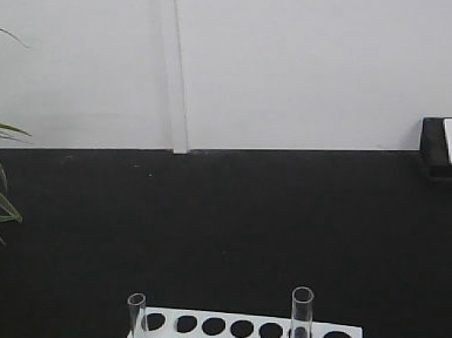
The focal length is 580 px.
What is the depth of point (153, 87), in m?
1.007
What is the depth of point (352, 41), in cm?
96.8
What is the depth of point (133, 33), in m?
0.965
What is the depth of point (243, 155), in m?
1.048
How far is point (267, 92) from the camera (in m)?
1.012
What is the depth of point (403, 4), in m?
0.936
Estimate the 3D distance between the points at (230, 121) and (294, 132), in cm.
11.6
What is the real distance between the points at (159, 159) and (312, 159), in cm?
27.6
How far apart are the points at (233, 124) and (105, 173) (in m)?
0.237
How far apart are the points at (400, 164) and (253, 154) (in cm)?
26.4
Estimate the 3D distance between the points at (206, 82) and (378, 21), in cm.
31.0
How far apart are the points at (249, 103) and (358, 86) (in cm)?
19.4
